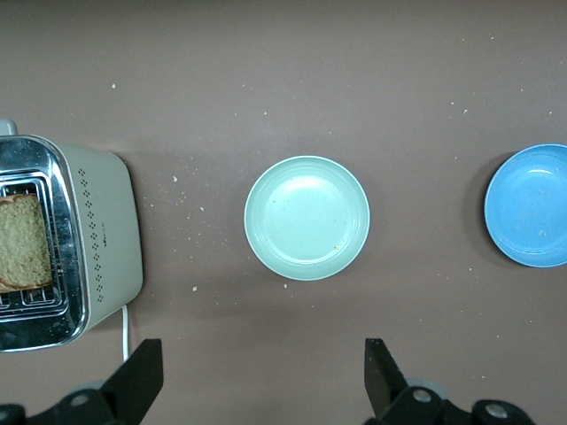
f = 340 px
### If the robot shifts sideways to the camera's left, does it go away from or toward the toaster @ column 97, row 240?
Toward.

### I want a half-size crop that includes the toaster @ column 97, row 240. Which half do I discard, right or left?
Right.

